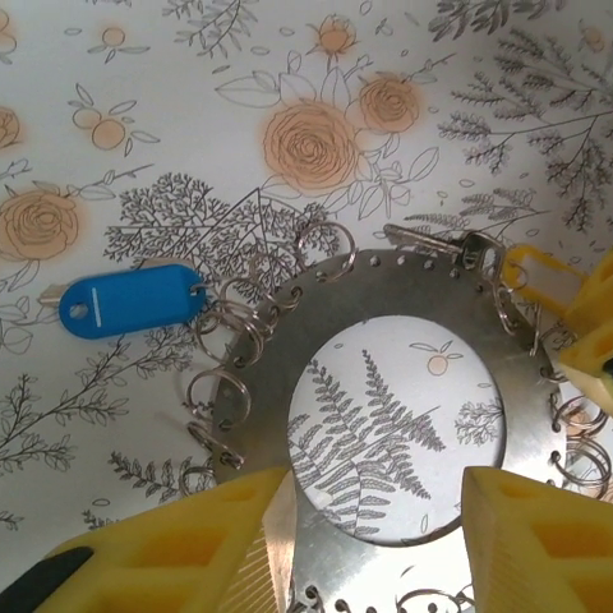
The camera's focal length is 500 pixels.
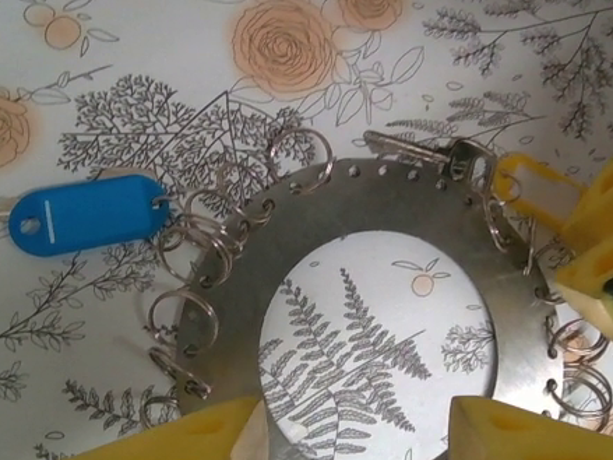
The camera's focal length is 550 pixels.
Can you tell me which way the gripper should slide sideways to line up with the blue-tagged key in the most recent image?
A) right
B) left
B
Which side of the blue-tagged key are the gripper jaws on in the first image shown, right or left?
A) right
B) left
A
